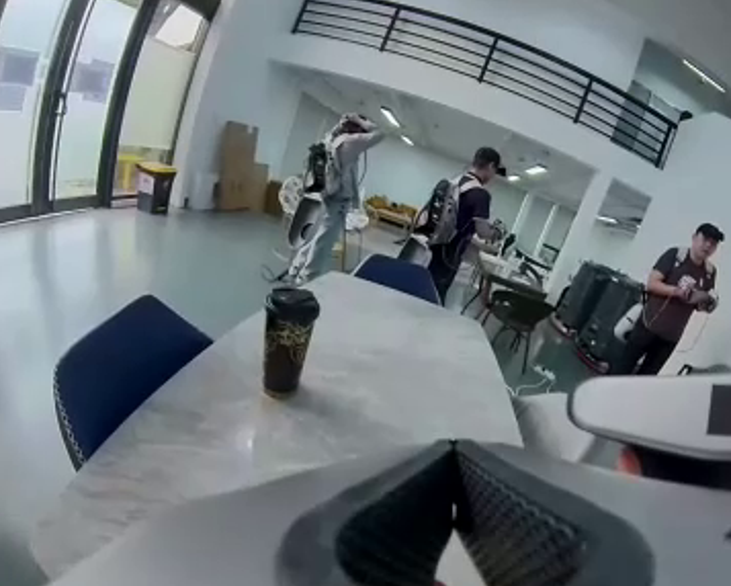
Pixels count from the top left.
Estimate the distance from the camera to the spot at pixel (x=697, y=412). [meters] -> roughly 0.07 meters
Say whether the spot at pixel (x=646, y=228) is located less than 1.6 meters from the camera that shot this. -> no
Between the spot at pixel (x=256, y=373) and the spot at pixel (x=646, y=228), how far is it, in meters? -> roughly 4.99 meters
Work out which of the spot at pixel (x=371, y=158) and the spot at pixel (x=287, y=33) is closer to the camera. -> the spot at pixel (x=287, y=33)
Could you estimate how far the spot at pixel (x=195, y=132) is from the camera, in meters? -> roughly 3.82 meters
